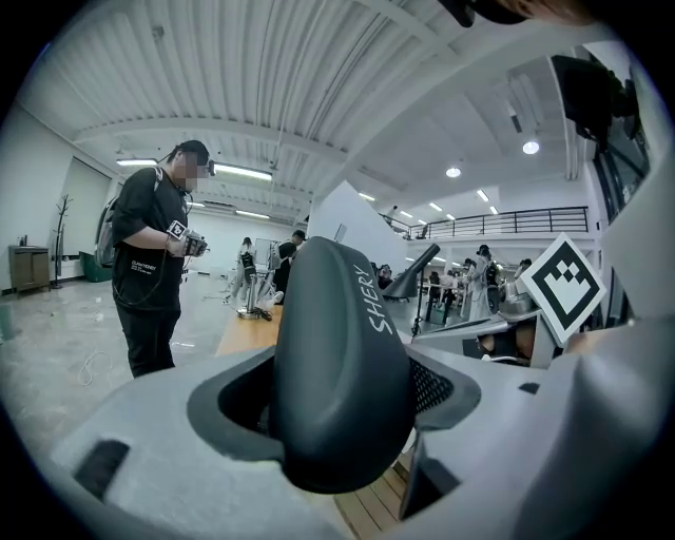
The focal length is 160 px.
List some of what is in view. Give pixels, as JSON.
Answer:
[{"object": "case", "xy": [339, 359]}]

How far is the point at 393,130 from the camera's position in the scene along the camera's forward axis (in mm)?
1519

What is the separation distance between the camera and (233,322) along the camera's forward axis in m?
0.734

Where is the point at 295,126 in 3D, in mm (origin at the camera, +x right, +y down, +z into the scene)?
(-597, -2048, 1779)

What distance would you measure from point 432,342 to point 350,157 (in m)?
2.754

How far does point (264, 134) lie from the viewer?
67.89 inches

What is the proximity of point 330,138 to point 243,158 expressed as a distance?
6.151ft

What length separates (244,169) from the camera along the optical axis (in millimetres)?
2364

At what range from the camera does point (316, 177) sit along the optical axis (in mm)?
3321

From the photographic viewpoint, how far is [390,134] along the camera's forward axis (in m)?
1.596

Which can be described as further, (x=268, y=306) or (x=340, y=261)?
(x=268, y=306)

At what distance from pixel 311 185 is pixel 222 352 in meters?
4.028

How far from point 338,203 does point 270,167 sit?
2.128 meters

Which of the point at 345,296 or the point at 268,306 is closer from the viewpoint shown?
the point at 345,296

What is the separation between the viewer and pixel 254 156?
2513mm

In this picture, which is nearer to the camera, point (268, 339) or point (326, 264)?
point (326, 264)

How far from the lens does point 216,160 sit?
2471 mm

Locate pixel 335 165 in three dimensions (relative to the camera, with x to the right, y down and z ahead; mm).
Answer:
(-32, -1921, 2627)
